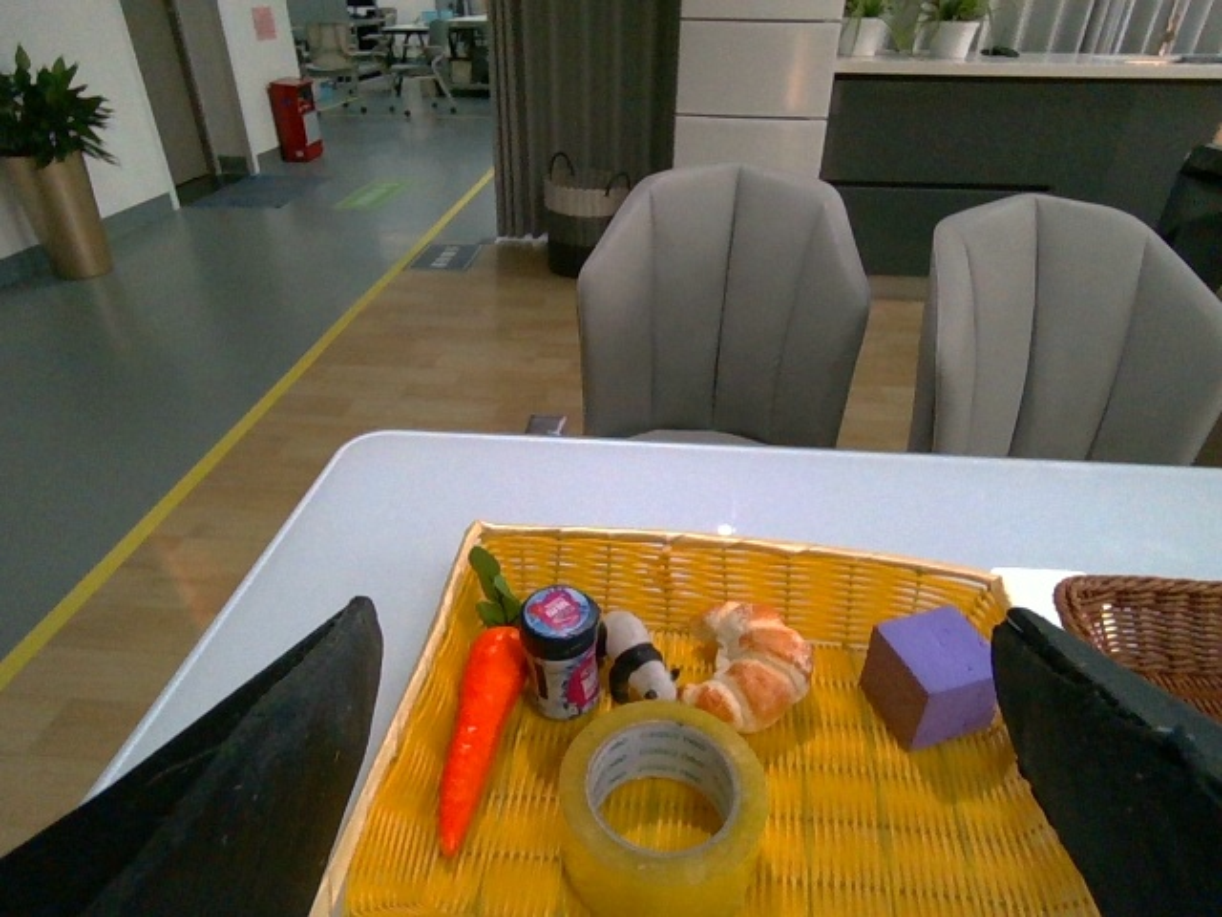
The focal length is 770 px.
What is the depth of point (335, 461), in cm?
79.3
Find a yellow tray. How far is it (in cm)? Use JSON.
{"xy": [881, 830], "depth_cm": 43.6}
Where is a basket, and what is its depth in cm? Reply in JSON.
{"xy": [1156, 625], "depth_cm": 52.9}
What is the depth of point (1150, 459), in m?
1.05
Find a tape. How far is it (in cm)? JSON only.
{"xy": [669, 740], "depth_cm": 43.9}
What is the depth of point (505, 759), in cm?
47.1
